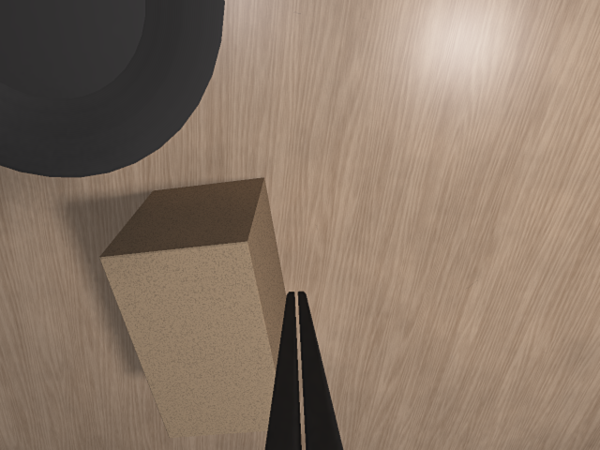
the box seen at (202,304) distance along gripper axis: 10.0 cm.
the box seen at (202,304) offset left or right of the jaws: Left: 5.3 cm.
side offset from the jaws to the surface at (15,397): Left: 27.5 cm.
